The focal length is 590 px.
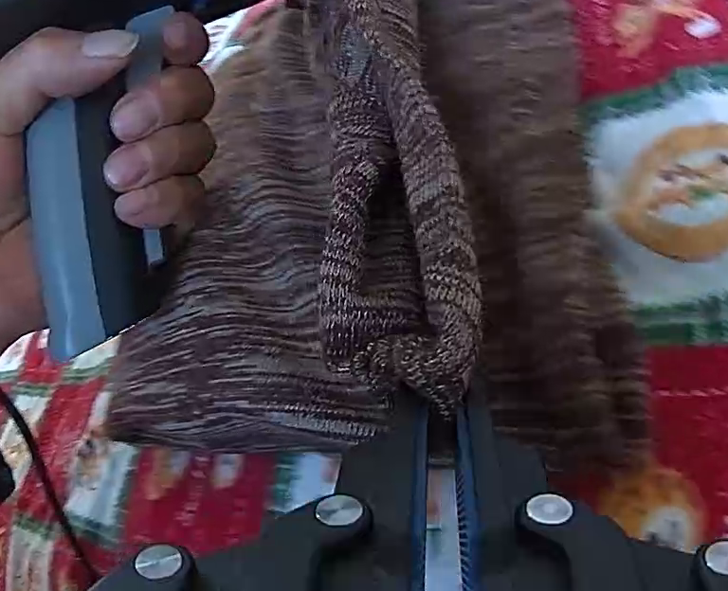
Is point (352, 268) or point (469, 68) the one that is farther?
point (469, 68)

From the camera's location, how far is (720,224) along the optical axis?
0.125m

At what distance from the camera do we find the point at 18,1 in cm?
12.8

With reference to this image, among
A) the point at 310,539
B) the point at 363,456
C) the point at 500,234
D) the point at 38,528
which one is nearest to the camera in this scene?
the point at 310,539

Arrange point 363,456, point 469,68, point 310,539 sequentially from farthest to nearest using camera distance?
point 469,68 > point 363,456 > point 310,539

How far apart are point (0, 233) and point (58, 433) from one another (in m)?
0.197

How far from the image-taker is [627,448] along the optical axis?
4.58 inches

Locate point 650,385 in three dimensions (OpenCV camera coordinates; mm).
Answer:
(65, 22, 121)

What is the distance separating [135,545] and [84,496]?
66 millimetres

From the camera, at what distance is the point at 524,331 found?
129 mm

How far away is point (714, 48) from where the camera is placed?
0.150 meters

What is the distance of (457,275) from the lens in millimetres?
118

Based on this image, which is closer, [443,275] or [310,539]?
[310,539]

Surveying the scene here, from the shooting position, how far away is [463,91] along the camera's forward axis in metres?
0.186

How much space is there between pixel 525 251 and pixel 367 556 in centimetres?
8.8

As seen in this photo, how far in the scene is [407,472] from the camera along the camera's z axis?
0.300 ft

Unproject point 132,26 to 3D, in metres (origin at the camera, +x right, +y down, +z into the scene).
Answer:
(-0.078, -0.085, 0.165)

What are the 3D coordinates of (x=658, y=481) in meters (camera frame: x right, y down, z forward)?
(0.062, 0.042, 0.109)

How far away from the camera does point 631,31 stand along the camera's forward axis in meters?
0.180

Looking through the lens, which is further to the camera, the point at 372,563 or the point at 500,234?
the point at 500,234

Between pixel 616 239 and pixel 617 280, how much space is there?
0.54 inches

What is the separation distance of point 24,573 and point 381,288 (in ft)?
1.046
